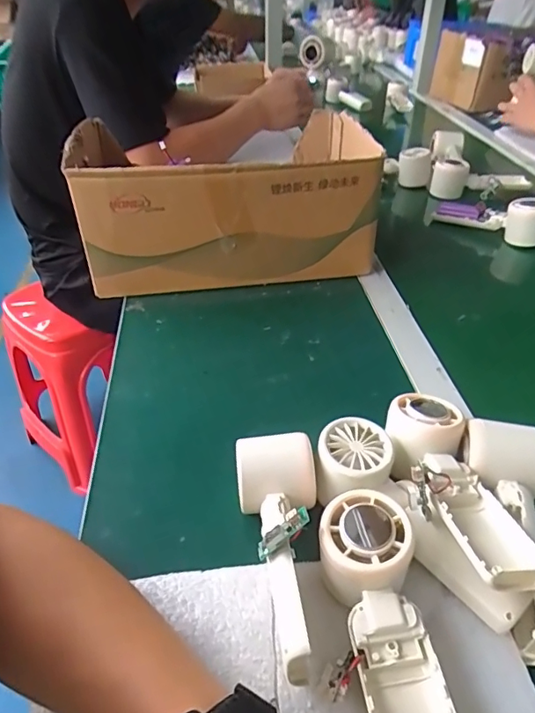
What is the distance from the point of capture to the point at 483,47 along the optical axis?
123.7 cm

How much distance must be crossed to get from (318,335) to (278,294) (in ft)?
0.325

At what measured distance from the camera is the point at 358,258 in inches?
25.40

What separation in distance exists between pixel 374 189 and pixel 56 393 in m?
0.864

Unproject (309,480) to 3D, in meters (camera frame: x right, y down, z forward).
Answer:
(0.030, 0.089, 0.363)

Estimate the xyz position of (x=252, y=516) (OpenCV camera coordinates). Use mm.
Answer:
(-11, 118, 372)

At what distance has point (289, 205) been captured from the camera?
0.581 metres

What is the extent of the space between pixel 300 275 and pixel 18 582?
18.47 inches

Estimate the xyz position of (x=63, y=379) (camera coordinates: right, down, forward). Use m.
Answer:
(-0.453, 0.052, 1.123)

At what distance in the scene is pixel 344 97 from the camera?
1.383m

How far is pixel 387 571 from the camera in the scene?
0.952ft

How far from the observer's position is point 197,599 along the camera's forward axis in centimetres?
32.5

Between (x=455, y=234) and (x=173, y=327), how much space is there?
19.53 inches

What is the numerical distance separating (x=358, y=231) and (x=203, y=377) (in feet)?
0.876

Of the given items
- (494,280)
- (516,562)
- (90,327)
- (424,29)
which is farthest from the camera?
(424,29)

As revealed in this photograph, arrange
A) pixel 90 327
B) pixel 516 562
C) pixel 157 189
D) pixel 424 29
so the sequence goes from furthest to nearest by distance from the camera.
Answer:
pixel 424 29 > pixel 90 327 > pixel 157 189 > pixel 516 562

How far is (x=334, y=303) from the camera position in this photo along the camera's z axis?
23.78 inches

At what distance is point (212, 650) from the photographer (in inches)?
11.84

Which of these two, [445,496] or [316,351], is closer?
[445,496]

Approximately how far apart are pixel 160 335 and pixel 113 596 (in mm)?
329

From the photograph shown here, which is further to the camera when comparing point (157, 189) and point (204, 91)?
point (204, 91)

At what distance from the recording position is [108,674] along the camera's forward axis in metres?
0.244

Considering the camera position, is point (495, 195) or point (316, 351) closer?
point (316, 351)
